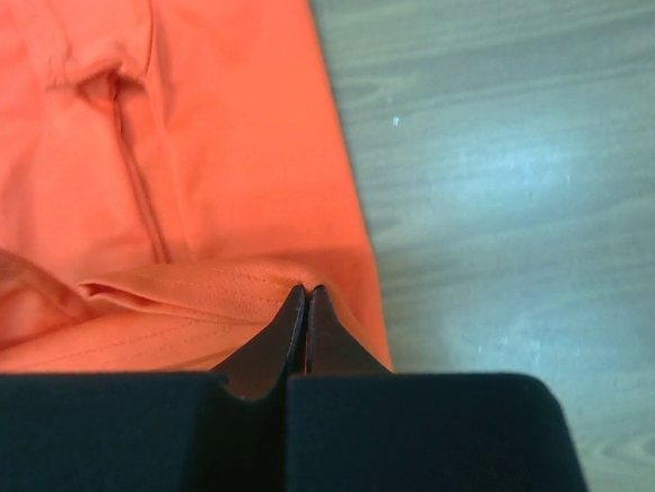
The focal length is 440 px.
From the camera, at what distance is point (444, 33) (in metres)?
0.230

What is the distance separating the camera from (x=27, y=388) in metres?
0.034

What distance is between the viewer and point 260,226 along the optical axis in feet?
0.788

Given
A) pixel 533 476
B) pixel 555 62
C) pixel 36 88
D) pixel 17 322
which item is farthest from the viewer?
pixel 36 88

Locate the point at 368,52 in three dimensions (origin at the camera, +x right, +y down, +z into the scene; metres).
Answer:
(0.022, -0.104, 0.235)

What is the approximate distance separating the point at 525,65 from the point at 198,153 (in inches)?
7.04

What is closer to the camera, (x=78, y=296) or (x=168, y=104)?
(x=78, y=296)

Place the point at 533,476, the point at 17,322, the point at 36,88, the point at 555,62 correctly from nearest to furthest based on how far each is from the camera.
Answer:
1. the point at 533,476
2. the point at 17,322
3. the point at 555,62
4. the point at 36,88

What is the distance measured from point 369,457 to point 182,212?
0.759ft

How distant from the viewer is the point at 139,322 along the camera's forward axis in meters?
0.202

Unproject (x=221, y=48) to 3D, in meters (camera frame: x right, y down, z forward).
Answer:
(-0.057, -0.106, 0.235)

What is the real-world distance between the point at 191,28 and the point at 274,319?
19.1 cm

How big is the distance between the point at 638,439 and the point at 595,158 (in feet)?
0.483

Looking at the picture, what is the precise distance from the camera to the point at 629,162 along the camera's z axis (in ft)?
0.728

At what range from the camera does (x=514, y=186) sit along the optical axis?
23.0 cm

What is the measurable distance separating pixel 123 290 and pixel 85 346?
0.034 m

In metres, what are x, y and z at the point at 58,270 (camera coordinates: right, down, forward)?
(-0.157, 0.014, 0.256)

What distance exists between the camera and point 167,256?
0.249 metres

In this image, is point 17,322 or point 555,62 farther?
point 555,62

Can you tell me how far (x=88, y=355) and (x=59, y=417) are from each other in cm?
19.6

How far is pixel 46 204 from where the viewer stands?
0.255 m

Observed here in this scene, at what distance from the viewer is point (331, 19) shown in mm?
237
